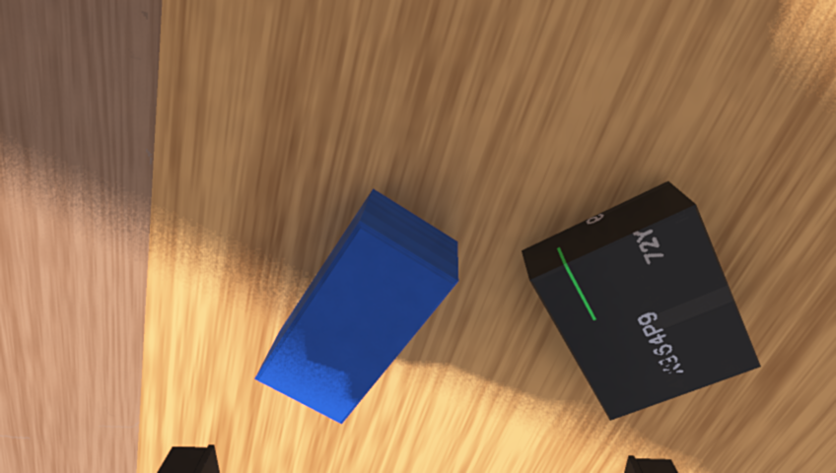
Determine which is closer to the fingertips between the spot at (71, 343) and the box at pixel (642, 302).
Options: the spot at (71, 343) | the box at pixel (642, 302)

the box at pixel (642, 302)

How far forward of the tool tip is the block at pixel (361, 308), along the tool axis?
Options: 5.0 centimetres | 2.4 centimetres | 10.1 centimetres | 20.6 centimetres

5.0 centimetres

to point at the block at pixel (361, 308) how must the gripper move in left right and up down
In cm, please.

Left: 1.8 centimetres, up: 0.9 centimetres

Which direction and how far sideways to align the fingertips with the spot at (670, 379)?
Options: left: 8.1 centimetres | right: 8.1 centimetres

right: 8.1 centimetres

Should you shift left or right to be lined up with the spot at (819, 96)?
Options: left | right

right

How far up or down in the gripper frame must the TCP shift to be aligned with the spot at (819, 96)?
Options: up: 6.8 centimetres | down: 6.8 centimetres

up: 6.8 centimetres

